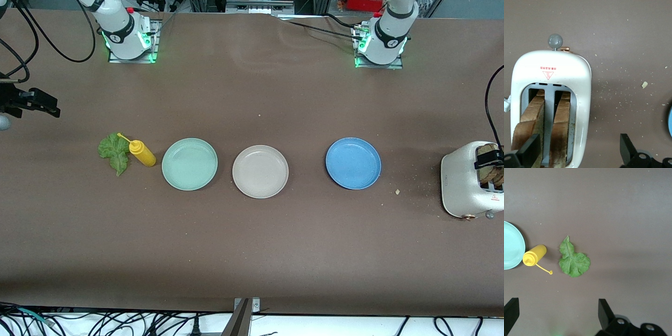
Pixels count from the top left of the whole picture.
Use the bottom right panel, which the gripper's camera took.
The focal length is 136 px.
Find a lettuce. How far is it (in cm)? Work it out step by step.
Position in the image: (573, 260)
Edge pixels: (559, 247), (583, 272)
Size in the image = sqrt((583 - 559)**2 + (272 - 247)**2) = 35 px
Physical size ~ 14.4 cm
Depth = focal length * physical size / size in the image = 136 * 14.4 / 35 = 56.0 cm
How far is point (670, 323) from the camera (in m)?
0.60
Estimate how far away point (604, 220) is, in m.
0.51
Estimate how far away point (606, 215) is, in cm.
50.7
